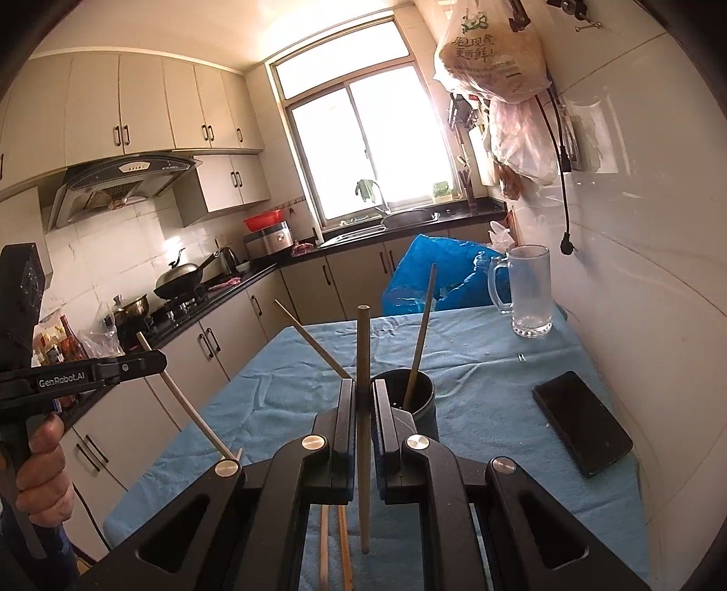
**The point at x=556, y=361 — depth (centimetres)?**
Its depth is about 35.1 cm.

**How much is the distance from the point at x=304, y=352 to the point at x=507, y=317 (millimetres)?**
I'd say 450 mm.

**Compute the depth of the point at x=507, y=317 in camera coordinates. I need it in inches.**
Close to 20.2 in.

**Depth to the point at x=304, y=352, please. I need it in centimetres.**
The point at x=304, y=352 sits about 62.4 cm away.

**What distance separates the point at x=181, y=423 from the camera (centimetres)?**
About 96.5 cm.

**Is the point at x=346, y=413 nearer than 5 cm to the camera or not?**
no

